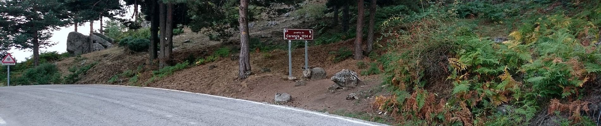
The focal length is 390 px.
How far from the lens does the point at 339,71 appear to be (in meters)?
15.1

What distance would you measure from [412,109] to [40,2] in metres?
27.7

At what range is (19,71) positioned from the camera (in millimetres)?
32938

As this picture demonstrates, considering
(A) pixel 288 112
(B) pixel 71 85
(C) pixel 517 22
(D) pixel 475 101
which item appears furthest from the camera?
(B) pixel 71 85

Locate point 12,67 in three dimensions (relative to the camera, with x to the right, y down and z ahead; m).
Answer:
(-25.13, 0.43, 34.03)

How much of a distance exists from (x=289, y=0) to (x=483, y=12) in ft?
30.4

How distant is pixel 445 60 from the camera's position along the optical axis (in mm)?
7680

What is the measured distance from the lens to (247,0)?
48.9 ft

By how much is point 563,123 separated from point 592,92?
0.83 m

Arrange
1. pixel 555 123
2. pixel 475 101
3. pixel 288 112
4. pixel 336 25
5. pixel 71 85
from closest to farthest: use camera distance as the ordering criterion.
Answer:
pixel 555 123
pixel 475 101
pixel 288 112
pixel 71 85
pixel 336 25

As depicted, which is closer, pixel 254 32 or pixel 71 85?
pixel 71 85

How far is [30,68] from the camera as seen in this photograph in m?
28.8

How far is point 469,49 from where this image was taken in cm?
749

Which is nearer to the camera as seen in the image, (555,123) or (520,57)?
(555,123)

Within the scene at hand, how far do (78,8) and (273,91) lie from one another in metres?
12.6

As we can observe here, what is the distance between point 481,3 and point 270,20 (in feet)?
62.6

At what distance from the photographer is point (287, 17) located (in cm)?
3519

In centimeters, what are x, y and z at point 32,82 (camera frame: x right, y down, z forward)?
(-1799, 131, 2620)

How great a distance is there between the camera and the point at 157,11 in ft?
73.0

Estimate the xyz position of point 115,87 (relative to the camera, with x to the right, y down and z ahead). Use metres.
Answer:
(-8.17, 1.09, 17.28)

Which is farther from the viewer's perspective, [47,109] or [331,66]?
[331,66]

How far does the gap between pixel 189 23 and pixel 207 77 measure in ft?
19.2

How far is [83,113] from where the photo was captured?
28.6 feet
